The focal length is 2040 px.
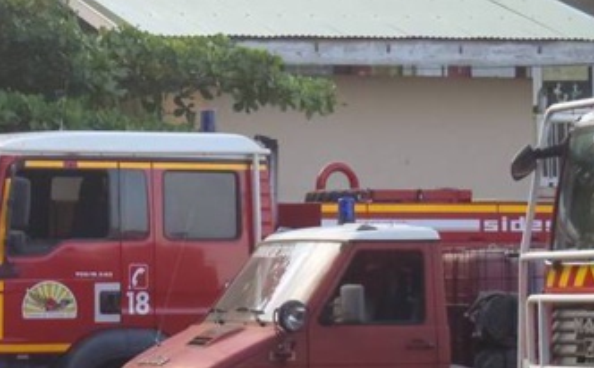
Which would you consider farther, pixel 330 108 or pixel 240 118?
pixel 240 118

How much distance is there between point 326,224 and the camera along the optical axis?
1713 centimetres

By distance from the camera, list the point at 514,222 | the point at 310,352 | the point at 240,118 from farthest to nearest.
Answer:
1. the point at 240,118
2. the point at 514,222
3. the point at 310,352

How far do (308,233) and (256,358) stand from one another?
1.32 metres

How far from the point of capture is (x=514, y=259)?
1563cm

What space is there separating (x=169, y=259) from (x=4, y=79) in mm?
4058

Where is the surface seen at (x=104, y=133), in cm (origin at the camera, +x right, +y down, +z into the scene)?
(-153, -41, 1624)

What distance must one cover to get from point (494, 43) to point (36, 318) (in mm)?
8277

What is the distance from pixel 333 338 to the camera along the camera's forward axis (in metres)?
14.2

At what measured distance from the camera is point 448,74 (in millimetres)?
24755

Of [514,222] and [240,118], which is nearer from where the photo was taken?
[514,222]

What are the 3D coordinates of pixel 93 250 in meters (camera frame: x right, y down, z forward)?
(-1.60, 0.53, 15.99)

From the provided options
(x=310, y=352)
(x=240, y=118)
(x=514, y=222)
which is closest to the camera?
(x=310, y=352)

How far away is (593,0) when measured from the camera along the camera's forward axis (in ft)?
92.3

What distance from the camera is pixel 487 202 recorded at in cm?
1750

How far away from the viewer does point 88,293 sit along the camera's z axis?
52.2 ft

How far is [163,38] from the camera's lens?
65.5ft

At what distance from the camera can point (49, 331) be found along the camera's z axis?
15778 mm

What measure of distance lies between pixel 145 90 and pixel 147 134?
3.91m

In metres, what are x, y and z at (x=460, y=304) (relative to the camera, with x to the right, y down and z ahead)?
(1.26, 0.93, 15.63)

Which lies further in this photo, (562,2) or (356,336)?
(562,2)

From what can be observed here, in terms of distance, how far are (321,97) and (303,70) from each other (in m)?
3.52

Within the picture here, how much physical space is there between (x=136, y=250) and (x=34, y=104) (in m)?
2.99
